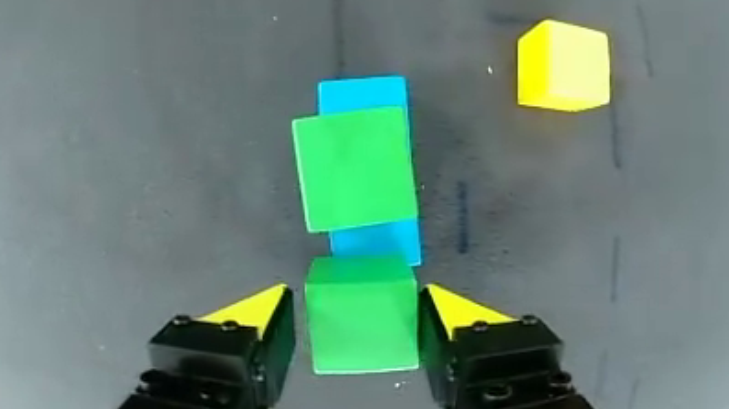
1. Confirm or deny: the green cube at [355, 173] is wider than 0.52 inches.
yes
